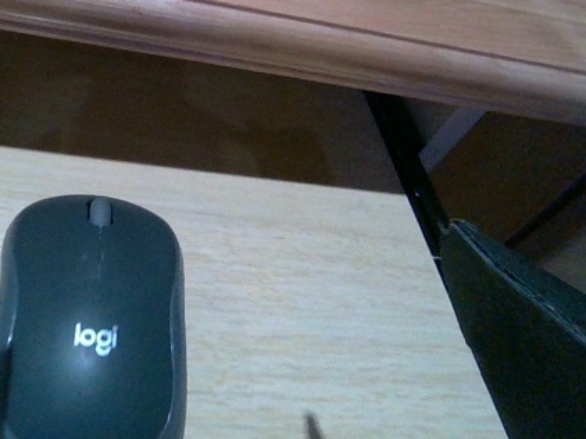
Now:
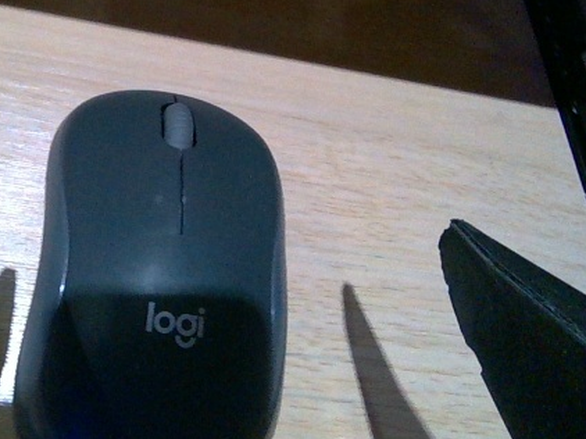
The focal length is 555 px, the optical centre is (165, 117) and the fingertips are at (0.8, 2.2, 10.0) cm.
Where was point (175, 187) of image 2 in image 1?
[96, 249]
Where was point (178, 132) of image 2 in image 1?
[99, 215]
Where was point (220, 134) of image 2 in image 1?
[131, 216]
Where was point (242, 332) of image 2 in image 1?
[147, 346]
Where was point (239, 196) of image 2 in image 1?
[145, 255]
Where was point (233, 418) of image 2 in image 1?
[140, 406]
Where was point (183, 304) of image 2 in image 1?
[102, 324]
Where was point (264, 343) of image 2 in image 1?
[164, 356]
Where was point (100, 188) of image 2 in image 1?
[40, 253]
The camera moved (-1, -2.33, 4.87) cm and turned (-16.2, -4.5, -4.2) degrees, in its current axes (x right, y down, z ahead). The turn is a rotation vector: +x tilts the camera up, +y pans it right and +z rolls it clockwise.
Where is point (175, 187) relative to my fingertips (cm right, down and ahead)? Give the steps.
In image 1: (96, 249)
Lens distortion: small
Without the rotation = (96, 249) rotated by (16.2, 4.5, 4.2) degrees = (138, 86)
Disparity in y = 86 - 187 = -101 px
Pixels from centre = 86 - 117 = -31 px
Depth = (focal length × move down - pixels from centre × move ahead) / disparity = (555 × (-2.33) - (-31) × 4.87) / (-101) = (-1293.15 - (-150.97)) / (-101) = -1142.18 / (-101) = 11.3 cm
Right of the camera = (x - centre x) × depth / focal length = (175 - 165) × 11.3 / 555 = 0.2 cm
Down from the camera = (y - centre y) × depth / focal length = (187 - 117) × 11.3 / 555 = 1.4 cm
Offset = (right, down, depth) - fingertips = (0.2, 1.4, 11.3) - (0.8, 2.2, 10.0) = (-0.6, -0.8, 1.3) cm
Is that point where the fingertips would close? no
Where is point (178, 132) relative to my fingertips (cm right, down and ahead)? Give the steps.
In image 1: (99, 215)
Lens distortion: small
Without the rotation = (99, 215) rotated by (16.2, 4.5, 4.2) degrees = (142, 53)
Disparity in y = 53 - 132 = -79 px
Pixels from centre = 53 - 117 = -64 px
Depth = (focal length × move down - pixels from centre × move ahead) / disparity = (555 × (-2.33) - (-64) × 4.87) / (-79) = (-1293.15 - (-311.68)) / (-79) = -981.47 / (-79) = 12.4 cm
Right of the camera = (x - centre x) × depth / focal length = (178 - 165) × 12.4 / 555 = 0.3 cm
Down from the camera = (y - centre y) × depth / focal length = (132 - 117) × 12.4 / 555 = 0.3 cm
Offset = (right, down, depth) - fingertips = (0.3, 0.3, 12.4) - (0.8, 2.2, 10.0) = (-0.5, -1.9, 2.4) cm
Is that point where the fingertips would close? no
